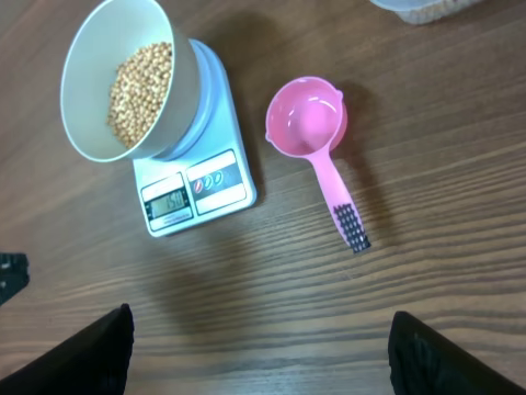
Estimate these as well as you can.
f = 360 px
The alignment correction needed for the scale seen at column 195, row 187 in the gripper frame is 75 mm left and 82 mm down.
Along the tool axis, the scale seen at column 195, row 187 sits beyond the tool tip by 291 mm.
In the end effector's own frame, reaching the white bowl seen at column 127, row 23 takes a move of 147 mm left, 83 mm up and 350 mm forward.
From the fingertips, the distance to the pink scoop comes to 276 mm.
